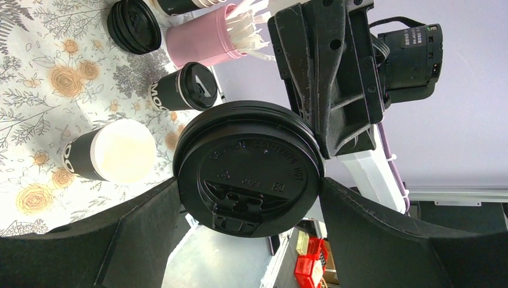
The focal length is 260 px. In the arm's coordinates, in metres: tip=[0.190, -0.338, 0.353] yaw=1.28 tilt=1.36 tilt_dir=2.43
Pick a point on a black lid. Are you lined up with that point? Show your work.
Black lid: at (248, 168)
Where the gripper would land if it went straight down: (251, 179)
Error right in the image: about -0.015 m
Error up in the image: about 0.004 m
Image right, in the arm's axes = (cos(yaw), sin(yaw)) = (cos(1.28), sin(1.28)) = (0.287, 0.958)
Image up, in the arm's axes = (-sin(yaw), cos(yaw)) = (-0.958, 0.287)
Move = error right * image right + error up * image up = -0.015 * (0.287, 0.958) + 0.004 * (-0.958, 0.287) = (-0.008, -0.013) m
Target = tip + move = (0.190, -0.338) + (-0.008, -0.013) = (0.182, -0.351) m
Length of the move = sqrt((-0.008)^2 + (-0.013)^2) = 0.015 m
Lined up (within 0.02 m)? 0.015 < 0.02, so yes
